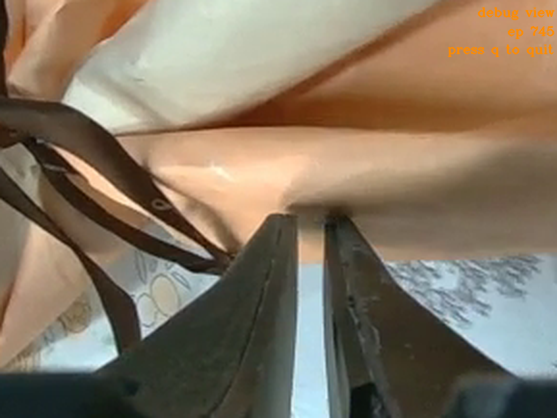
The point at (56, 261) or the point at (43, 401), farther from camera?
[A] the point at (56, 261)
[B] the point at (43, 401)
A
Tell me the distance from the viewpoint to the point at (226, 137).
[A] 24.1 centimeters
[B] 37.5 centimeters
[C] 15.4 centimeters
C
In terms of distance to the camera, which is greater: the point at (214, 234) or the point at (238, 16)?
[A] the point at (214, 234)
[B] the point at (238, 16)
A
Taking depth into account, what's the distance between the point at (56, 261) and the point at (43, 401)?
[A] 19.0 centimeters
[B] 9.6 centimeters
A
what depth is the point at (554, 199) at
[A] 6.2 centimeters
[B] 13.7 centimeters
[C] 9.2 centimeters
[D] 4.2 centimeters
B
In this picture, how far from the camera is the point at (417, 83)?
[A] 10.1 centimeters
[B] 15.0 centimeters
B
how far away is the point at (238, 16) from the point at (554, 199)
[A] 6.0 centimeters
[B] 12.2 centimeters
A
